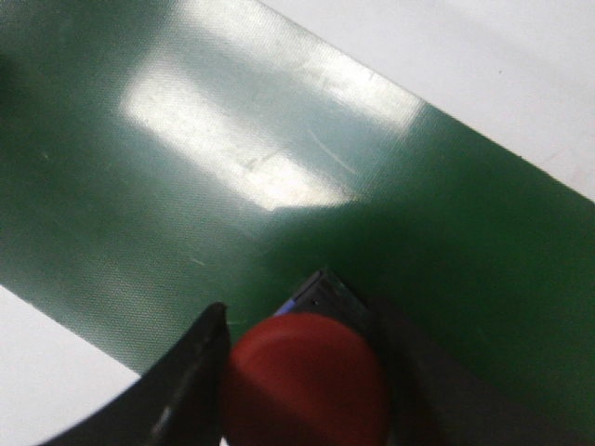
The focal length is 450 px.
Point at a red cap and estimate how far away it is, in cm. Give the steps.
Position in the image: (304, 381)
Endpoints: (222, 379), (385, 379)
Apparent span = 385 - 222 = 163 px
True span: about 3.4 cm
Depth = focal length * true span / apparent span = 450 * 3.4 / 163 = 9.4 cm
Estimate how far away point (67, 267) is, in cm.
17.8
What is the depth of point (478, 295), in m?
0.173
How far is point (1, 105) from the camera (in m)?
0.175
